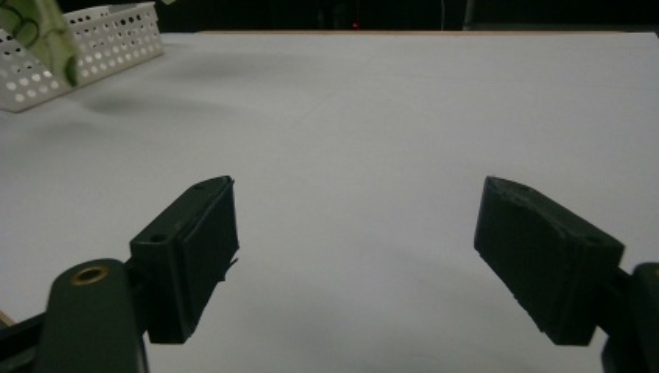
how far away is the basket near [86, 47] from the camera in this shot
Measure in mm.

Roughly 452 mm.

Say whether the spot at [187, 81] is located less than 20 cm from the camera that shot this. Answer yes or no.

No.

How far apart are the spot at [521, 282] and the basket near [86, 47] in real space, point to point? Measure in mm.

Roughly 567 mm.

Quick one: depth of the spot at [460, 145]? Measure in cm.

Roughly 24 cm.

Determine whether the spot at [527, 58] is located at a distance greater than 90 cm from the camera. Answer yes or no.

No.

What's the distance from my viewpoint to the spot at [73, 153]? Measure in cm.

Roughly 30 cm.

